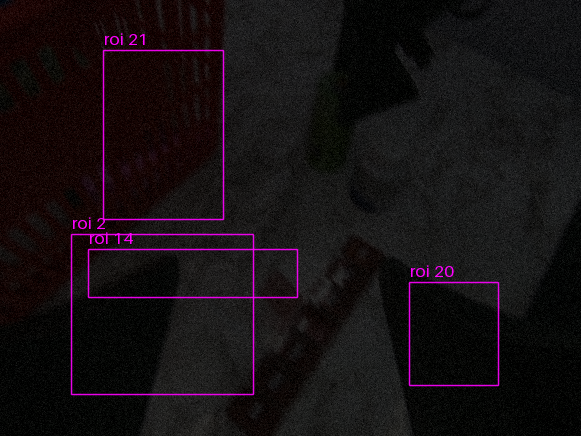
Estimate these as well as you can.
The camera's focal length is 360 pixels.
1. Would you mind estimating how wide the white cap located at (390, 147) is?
~3.8cm
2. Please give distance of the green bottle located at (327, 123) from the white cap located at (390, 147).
~7.0cm
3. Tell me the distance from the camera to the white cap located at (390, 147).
~34.0cm
